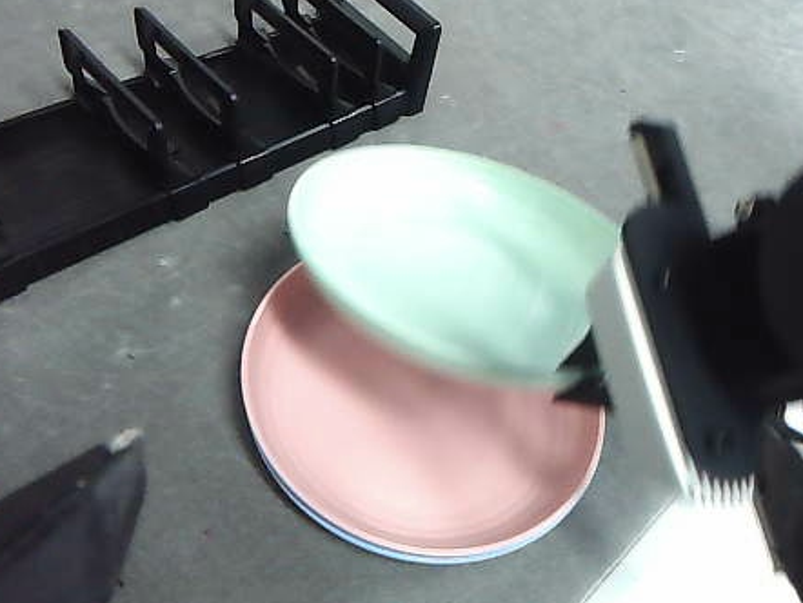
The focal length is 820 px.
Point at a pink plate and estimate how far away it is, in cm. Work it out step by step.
Location: (426, 462)
Endpoints: (241, 359), (564, 514)
Size in the image = √((564 - 241)² + (514 - 359)²) = 358 px
Physical size ≈ 18.6 cm
Distance from the camera = focal length × physical size / size in the image = 820 × 18.6 / 358 = 42.6 cm
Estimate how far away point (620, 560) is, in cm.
44.3
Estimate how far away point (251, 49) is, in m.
0.63
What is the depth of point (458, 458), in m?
0.45
